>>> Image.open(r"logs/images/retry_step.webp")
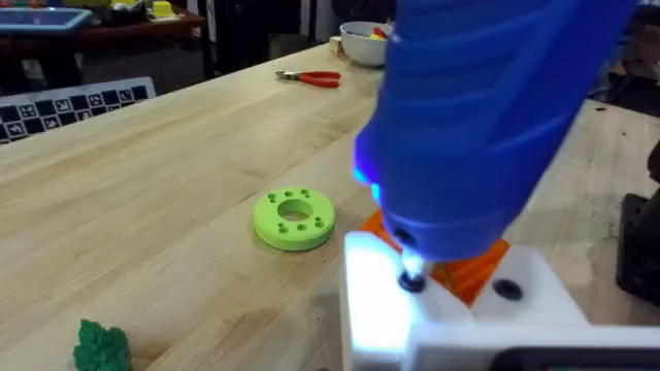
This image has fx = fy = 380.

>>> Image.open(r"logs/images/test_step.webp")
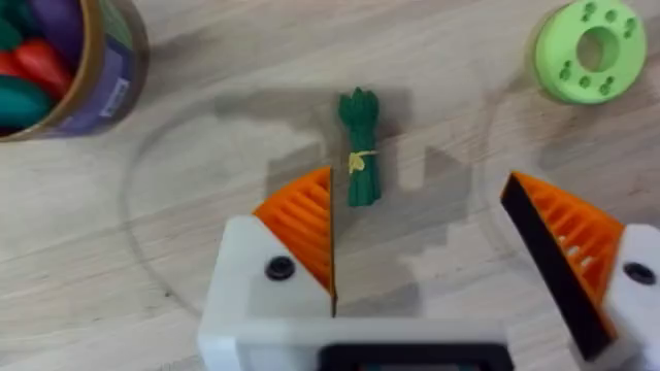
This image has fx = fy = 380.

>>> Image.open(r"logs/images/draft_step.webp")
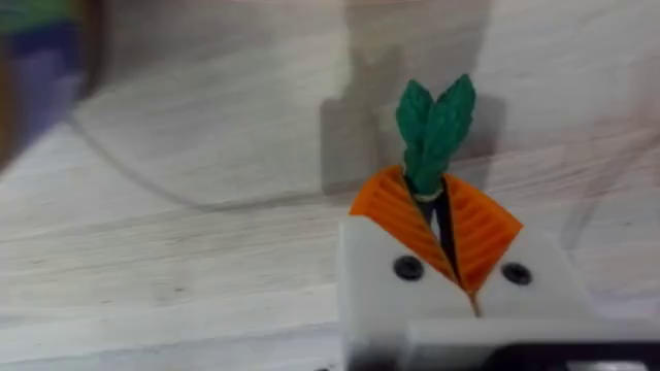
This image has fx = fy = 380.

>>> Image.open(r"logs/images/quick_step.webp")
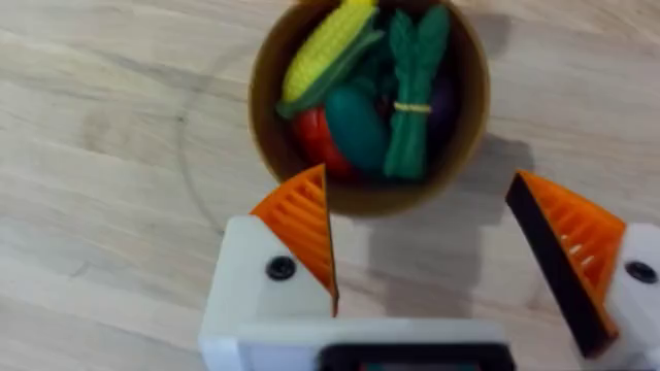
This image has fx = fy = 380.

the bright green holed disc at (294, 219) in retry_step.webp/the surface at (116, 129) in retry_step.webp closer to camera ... bright green holed disc at (294, 219) in retry_step.webp
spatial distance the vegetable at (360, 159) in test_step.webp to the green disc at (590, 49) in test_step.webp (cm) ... 23.2
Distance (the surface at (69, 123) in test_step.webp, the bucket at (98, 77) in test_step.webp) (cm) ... 4.3
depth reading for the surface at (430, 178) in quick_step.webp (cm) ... 25.9
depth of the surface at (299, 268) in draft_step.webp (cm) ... 28.5
